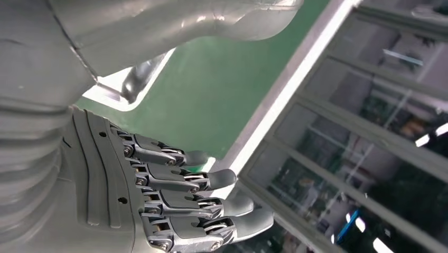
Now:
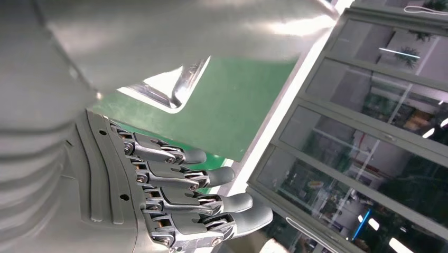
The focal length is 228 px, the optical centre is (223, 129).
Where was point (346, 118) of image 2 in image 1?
[343, 119]
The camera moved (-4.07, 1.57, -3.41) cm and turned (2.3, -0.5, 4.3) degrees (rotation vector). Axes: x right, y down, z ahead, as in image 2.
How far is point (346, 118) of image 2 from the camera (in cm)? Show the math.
Match in image 1: (343, 119)
Lens distortion: small
With the camera's turn undone = (343, 119) rotated by (-2.3, 0.5, -4.3) degrees = (345, 119)
Disparity in x = 345 - 346 = -1 px, too small to triangulate
Depth by eye ≈ 236.4 cm
